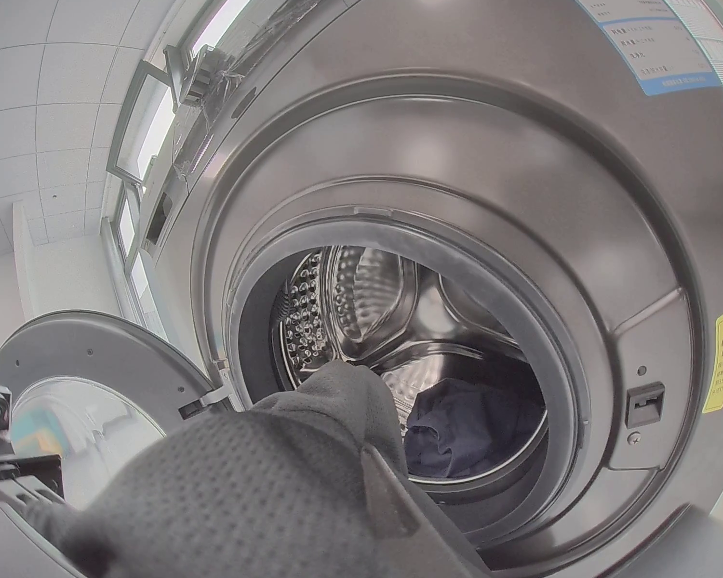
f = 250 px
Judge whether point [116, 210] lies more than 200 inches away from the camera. no
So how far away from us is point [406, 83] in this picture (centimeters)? 10.3 centimeters
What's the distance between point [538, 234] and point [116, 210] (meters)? 4.418 meters
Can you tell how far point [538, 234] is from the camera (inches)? 3.9 inches
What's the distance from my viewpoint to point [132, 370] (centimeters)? 21.3 centimeters
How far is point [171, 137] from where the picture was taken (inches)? 8.3 inches
